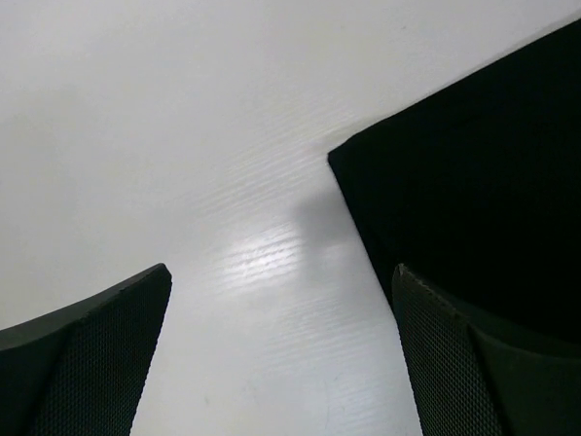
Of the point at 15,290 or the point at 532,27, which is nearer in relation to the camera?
the point at 532,27

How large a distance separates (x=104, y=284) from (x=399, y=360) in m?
0.225

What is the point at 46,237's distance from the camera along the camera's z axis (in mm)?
306

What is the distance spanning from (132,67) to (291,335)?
22.2 cm

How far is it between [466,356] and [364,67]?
20.0 cm

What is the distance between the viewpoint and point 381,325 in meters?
0.246

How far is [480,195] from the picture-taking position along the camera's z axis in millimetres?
226

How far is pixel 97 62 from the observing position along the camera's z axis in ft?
0.932

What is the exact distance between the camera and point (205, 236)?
27.2 cm

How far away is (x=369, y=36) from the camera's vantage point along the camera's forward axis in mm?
237

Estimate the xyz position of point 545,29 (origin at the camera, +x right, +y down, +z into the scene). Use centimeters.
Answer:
(14.3, -10.6, 21.4)

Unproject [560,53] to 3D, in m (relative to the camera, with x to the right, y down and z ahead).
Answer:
(0.149, -0.091, 0.210)

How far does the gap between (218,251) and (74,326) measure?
184mm

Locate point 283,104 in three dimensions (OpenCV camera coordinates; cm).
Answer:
(-0.4, -7.4, 25.3)

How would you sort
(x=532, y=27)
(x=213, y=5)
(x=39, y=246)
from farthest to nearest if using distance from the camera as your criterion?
(x=39, y=246) > (x=213, y=5) > (x=532, y=27)

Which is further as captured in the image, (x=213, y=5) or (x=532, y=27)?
(x=213, y=5)

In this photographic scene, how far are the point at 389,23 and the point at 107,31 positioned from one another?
0.656 feet

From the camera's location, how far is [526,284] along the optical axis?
0.732ft

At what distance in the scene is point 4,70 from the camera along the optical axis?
30.5 cm

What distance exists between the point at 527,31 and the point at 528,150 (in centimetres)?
6.7

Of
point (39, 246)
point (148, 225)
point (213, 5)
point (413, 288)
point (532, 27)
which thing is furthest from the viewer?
point (39, 246)

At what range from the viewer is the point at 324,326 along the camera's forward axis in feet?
0.838
